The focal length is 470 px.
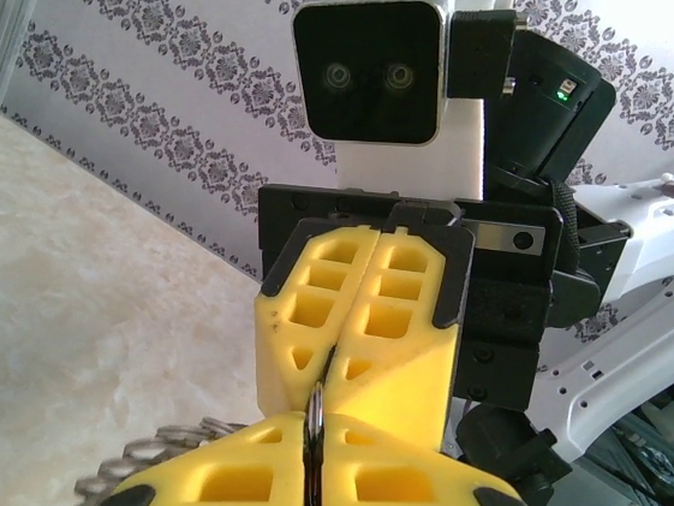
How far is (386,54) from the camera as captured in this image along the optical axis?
132 millimetres

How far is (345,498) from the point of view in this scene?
0.202 feet

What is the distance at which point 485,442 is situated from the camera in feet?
1.36

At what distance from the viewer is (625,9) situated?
0.59 metres

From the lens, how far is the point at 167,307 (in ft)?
1.61

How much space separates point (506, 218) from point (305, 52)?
0.272 feet

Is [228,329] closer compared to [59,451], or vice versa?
[59,451]

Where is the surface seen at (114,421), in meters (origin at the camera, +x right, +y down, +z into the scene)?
(-0.167, 0.127, 0.342)

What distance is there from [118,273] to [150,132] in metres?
0.29

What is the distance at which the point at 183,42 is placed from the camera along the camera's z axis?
25.29 inches

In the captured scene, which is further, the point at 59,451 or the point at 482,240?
the point at 59,451

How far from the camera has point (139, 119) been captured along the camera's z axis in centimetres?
68.2

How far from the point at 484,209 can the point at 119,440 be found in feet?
1.02

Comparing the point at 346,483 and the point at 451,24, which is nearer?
the point at 346,483

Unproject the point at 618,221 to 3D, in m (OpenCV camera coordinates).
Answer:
(0.159, -0.018, 0.276)

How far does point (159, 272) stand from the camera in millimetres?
531

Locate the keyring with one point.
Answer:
(315, 421)

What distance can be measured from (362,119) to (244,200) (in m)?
0.58
